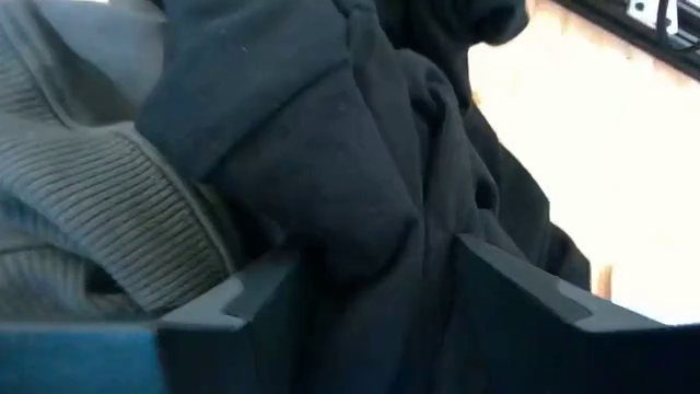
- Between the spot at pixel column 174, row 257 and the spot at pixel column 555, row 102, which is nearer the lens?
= spot at pixel column 174, row 257
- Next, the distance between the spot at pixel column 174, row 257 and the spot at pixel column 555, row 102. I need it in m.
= 0.291
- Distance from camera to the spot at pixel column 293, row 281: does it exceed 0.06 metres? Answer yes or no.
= Yes.
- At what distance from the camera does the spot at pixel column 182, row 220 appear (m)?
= 0.087
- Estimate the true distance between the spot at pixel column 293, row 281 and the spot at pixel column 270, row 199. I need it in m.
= 0.021
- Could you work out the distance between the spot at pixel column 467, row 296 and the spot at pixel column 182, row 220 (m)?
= 0.077
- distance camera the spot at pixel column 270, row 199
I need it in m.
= 0.089
